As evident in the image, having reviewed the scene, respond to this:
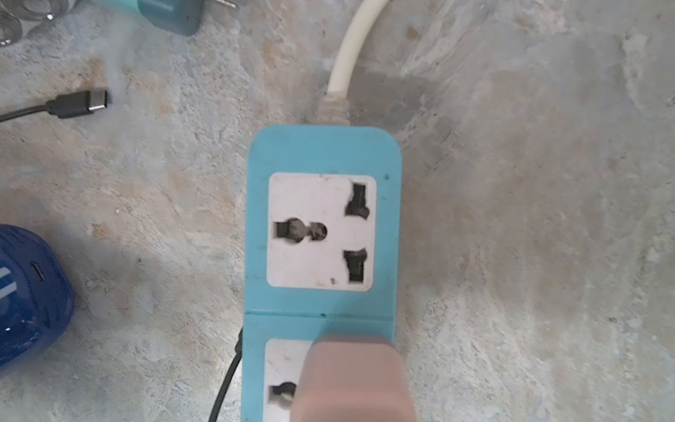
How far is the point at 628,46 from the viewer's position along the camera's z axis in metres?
0.141

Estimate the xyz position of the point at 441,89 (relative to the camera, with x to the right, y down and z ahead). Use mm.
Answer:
(40, -43, 152)

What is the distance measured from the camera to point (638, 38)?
0.140 meters

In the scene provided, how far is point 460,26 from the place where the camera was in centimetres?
14.9

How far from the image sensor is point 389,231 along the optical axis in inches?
4.50

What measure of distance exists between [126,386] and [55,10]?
15.2cm

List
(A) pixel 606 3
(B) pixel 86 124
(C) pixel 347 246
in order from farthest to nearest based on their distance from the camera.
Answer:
(B) pixel 86 124 → (A) pixel 606 3 → (C) pixel 347 246

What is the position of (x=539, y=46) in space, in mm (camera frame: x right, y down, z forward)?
(75, -56, 145)

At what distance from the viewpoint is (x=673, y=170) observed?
0.464 feet

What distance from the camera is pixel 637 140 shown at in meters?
0.143

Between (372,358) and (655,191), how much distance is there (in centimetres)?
12.8

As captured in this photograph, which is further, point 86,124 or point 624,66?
point 86,124

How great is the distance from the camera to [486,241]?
15.3cm

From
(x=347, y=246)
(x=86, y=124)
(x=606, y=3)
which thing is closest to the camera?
(x=347, y=246)

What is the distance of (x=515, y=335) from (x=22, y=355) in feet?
0.675

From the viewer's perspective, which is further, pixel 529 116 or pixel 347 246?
pixel 529 116

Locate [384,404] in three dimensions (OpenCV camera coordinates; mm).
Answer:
(10, 37, 78)

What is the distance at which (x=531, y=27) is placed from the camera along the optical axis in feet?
0.477

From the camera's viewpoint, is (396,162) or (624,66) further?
(624,66)

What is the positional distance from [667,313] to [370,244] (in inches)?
4.94

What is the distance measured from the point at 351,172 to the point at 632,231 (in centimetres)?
11.4

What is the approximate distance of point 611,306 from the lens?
0.485ft

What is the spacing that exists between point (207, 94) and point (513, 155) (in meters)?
0.125
